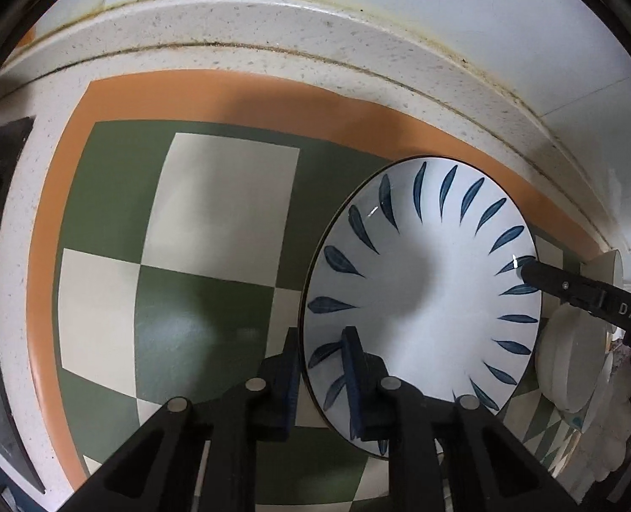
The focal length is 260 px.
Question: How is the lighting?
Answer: It is fairly soft and uneven, with shadows falling across the scene.

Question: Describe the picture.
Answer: A wrist-camera view shows black gripper parts around a white plate with blue leaf-like marks, resting on a green and cream checkered mat with an orange border.

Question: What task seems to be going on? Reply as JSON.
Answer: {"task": "grasping or moving a plate"}

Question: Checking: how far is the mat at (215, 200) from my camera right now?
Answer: 0.129 m

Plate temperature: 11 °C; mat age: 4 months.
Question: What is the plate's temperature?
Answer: 11 °C

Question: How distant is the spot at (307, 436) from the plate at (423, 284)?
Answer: 0.118 m

